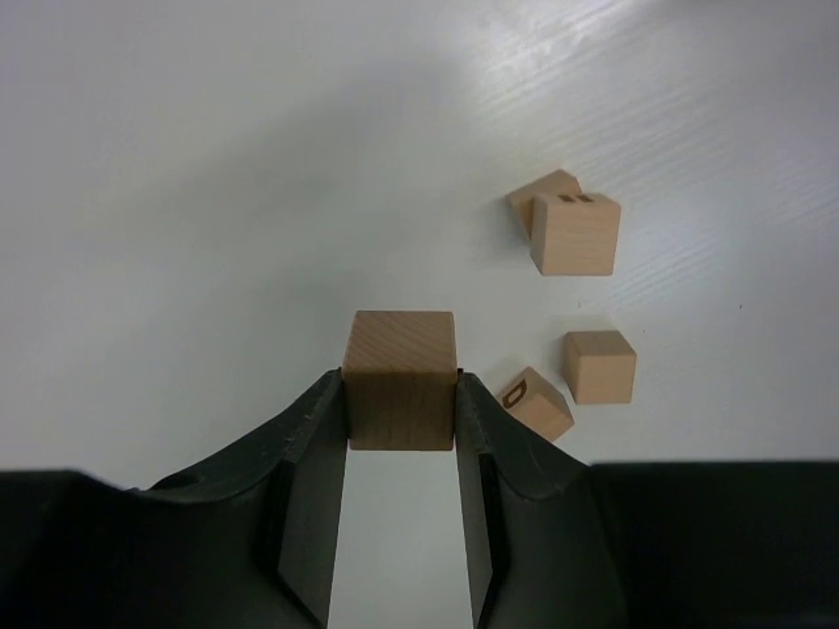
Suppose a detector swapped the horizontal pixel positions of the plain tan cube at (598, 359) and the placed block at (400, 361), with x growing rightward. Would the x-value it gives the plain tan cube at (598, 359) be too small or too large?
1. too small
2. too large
1
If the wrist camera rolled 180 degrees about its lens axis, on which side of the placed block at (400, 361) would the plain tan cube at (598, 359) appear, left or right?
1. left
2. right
1
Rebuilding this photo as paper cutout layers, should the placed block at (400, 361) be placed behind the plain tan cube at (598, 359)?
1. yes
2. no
2
